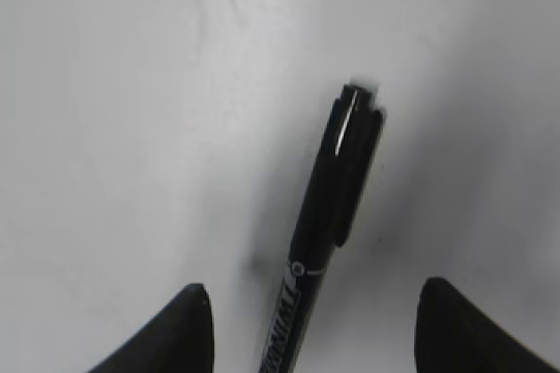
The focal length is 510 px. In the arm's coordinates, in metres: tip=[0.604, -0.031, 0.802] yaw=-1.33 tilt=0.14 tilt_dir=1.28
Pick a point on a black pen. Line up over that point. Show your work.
Black pen: pixel (350, 141)
Where the gripper would land: (323, 283)
Offset right in the image ~ 0.007 m
Offset up in the image ~ 0.040 m
Image right, in the arm's axes = (cos(yaw), sin(yaw)) = (cos(-1.33), sin(-1.33)) = (0.238, -0.971)
Image up, in the arm's axes = (-sin(yaw), cos(yaw)) = (0.971, 0.238)
Move = offset right * image right + offset up * image up = 0.007 * (0.238, -0.971) + 0.040 * (0.971, 0.238) = (0.041, 0.003) m
New position = tip + move = (0.604, -0.031) + (0.041, 0.003) = (0.645, -0.028) m
Length of the move = sqrt(0.041**2 + 0.003**2) = 0.041 m
Lined up already (within 0.02 m)? 0.041 >= 0.02, so no
